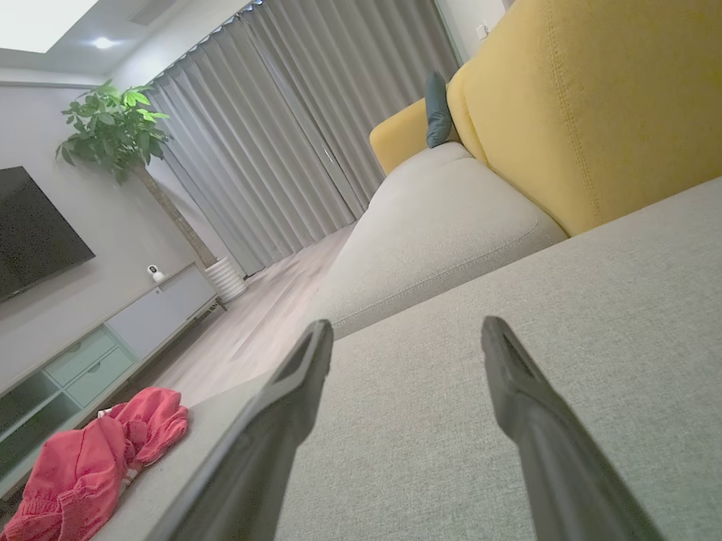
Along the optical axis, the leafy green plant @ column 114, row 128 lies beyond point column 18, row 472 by 1.38 metres.
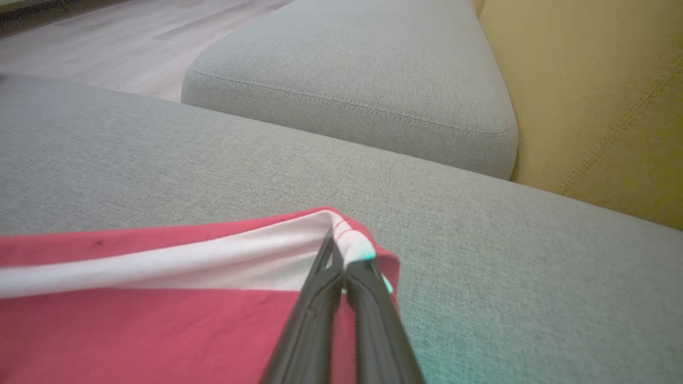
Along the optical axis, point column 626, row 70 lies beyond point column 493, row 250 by 0.09 metres.
